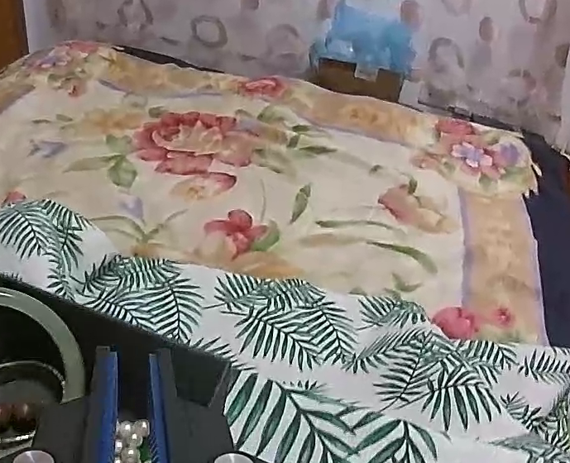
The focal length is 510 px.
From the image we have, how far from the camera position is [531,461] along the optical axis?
0.813ft

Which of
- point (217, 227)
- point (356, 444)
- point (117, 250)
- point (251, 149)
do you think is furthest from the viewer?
point (251, 149)

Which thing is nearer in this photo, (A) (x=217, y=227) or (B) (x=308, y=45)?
(A) (x=217, y=227)

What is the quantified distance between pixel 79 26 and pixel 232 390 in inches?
86.11

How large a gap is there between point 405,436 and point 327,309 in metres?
0.44

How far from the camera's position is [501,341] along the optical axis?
2.344 ft

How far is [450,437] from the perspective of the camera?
257 mm

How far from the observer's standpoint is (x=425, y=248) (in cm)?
86.4

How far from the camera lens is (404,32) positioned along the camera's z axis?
1765mm

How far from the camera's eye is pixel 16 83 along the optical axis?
110.8cm

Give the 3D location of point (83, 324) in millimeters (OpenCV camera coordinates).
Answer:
(-90, 43, 217)

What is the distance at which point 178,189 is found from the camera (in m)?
0.90

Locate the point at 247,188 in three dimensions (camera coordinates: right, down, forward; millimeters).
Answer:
(-67, -79, 932)

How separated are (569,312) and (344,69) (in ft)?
3.92

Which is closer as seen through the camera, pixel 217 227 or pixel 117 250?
pixel 117 250

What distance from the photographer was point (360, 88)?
1695mm

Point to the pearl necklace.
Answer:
(132,456)

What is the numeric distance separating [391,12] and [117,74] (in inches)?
42.50
